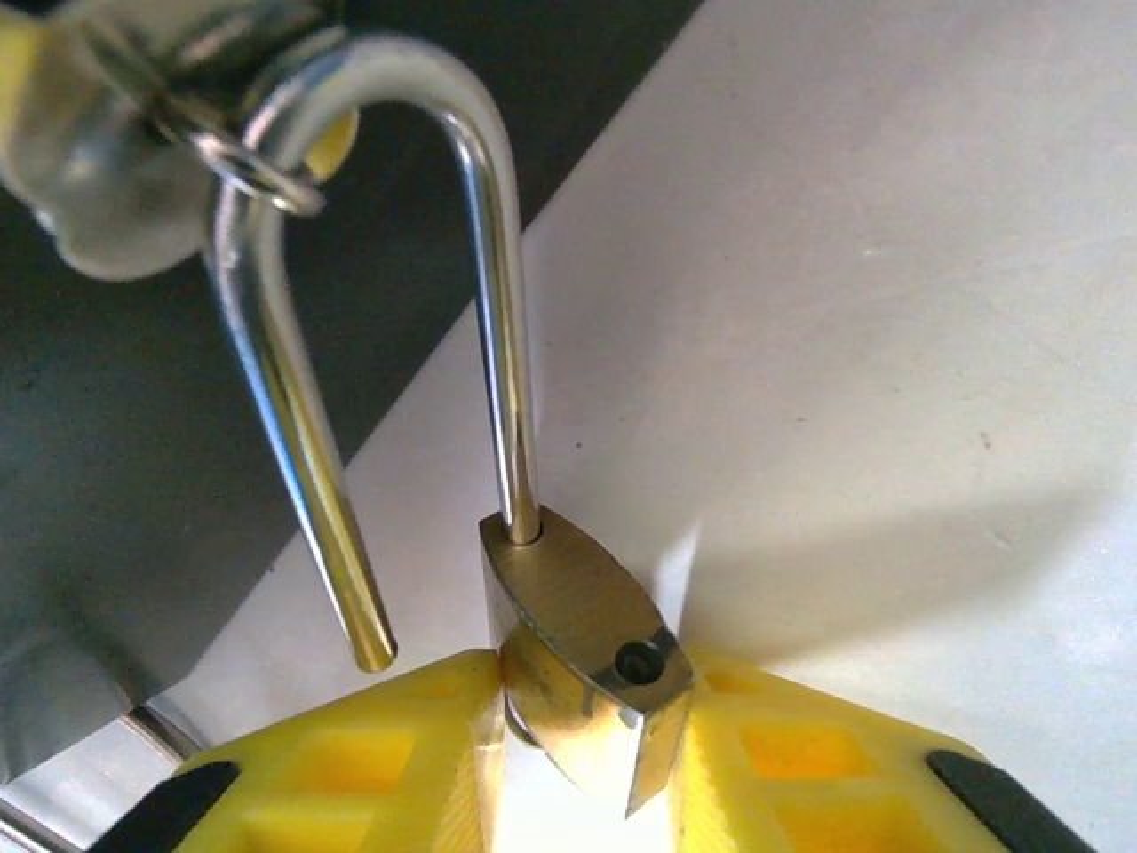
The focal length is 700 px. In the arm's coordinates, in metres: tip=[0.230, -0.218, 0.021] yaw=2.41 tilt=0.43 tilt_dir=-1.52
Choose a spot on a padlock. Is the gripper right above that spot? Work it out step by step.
Padlock: pixel (572, 613)
Where the gripper would land: (581, 685)
Offset right in the picture ≈ 0.004 m
Offset up in the picture ≈ 0.015 m
Picture right, in the arm's axes = (cos(yaw), sin(yaw)) = (cos(2.41), sin(2.41)) = (-0.744, 0.668)
Picture up, in the arm's axes = (-sin(yaw), cos(yaw)) = (-0.668, -0.744)
Move = offset right * picture right + offset up * picture up = 0.004 * (-0.744, 0.668) + 0.015 * (-0.668, -0.744) = (-0.013, -0.008) m
Target = tip + move = (0.230, -0.218) + (-0.013, -0.008) = (0.217, -0.226) m
Distance to move = sqrt((-0.013)^2 + (-0.008)^2) = 0.015 m
Lined up (within 0.02 m)? 0.015 < 0.02, so yes
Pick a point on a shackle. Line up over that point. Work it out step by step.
Shackle: pixel (489, 302)
Where the gripper would land: (581, 685)
Offset right in the picture ≈ -0.002 m
Offset up in the picture ≈ 0.050 m
Picture right, in the arm's axes = (cos(yaw), sin(yaw)) = (cos(2.41), sin(2.41)) = (-0.744, 0.668)
Picture up, in the arm's axes = (-sin(yaw), cos(yaw)) = (-0.668, -0.744)
Move = offset right * picture right + offset up * picture up = -0.002 * (-0.744, 0.668) + 0.050 * (-0.668, -0.744) = (-0.032, -0.039) m
Target = tip + move = (0.230, -0.218) + (-0.032, -0.039) = (0.198, -0.257) m
Distance to move = sqrt((-0.032)^2 + (-0.039)^2) = 0.050 m
Lined up to begin with (within 0.02 m)? 0.050 >= 0.02, so no
